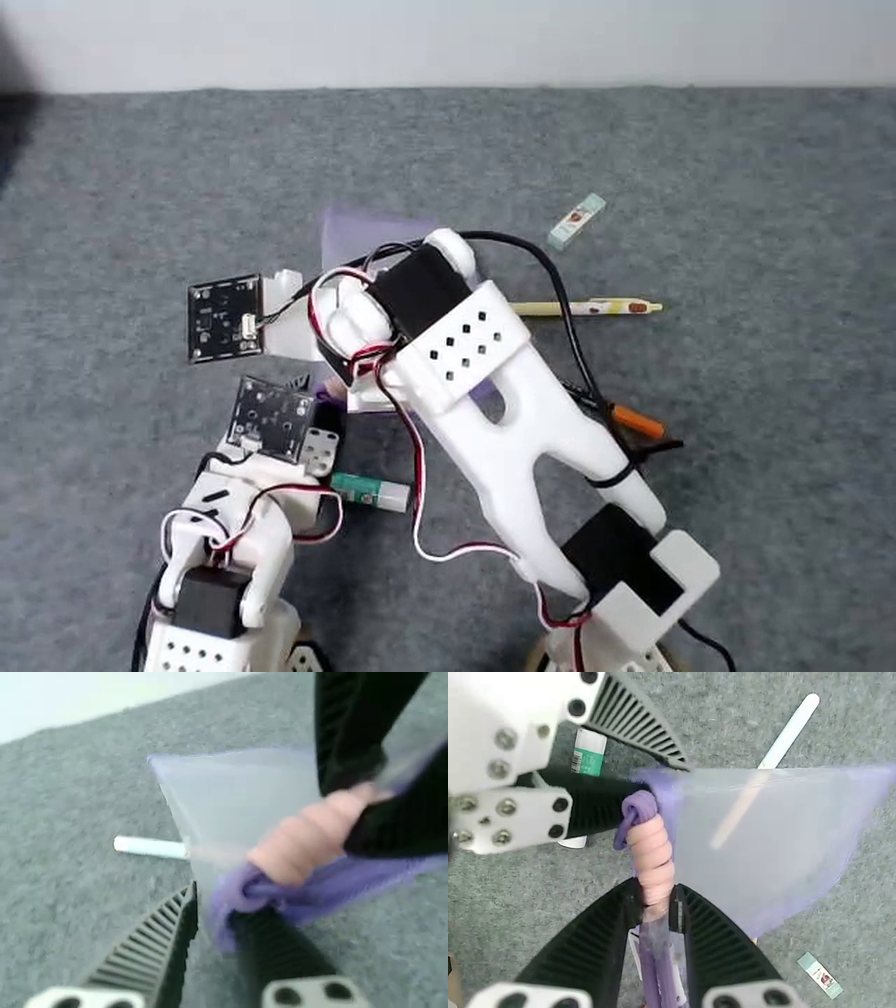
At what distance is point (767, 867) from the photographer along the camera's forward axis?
267mm

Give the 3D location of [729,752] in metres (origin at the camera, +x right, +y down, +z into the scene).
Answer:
(0.039, -0.068, 0.243)

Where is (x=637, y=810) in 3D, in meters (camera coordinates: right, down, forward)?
(-0.014, -0.011, 0.111)

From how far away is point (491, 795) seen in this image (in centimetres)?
8.4

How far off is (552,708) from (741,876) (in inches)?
8.17

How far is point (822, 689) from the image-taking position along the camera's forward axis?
9.63 inches

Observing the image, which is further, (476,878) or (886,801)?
(886,801)

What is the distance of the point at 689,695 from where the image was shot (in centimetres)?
22.5

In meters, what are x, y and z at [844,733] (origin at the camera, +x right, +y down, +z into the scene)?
(0.135, -0.088, 0.259)

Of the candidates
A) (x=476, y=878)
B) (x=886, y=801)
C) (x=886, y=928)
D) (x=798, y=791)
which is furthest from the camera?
(x=886, y=928)

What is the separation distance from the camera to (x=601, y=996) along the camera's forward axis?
0.075 metres

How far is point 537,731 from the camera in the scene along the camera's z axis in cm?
8.1

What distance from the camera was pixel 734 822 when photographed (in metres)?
0.247

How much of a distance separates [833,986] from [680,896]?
29.9 centimetres

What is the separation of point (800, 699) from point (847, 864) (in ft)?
0.513

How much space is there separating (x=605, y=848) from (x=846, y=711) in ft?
0.724

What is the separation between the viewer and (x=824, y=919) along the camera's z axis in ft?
1.027

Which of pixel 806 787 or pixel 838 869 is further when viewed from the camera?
pixel 838 869

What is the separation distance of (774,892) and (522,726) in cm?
24.7

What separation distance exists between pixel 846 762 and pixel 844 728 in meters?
0.028

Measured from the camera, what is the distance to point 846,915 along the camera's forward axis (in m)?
0.317

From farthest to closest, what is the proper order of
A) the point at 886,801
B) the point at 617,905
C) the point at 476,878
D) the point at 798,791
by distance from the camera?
the point at 886,801 > the point at 798,791 > the point at 476,878 > the point at 617,905
